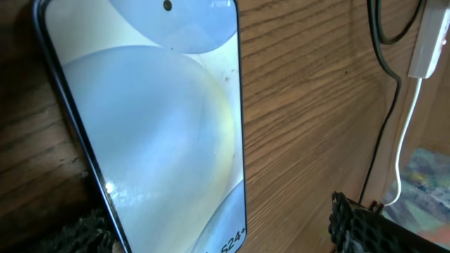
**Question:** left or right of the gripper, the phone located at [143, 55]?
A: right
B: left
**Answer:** B

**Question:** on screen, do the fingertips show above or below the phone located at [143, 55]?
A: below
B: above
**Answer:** A

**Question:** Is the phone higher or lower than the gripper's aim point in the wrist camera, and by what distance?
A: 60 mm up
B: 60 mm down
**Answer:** A

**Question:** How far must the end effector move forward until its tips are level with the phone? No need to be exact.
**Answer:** 9 mm.

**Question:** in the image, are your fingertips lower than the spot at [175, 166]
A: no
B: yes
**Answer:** B

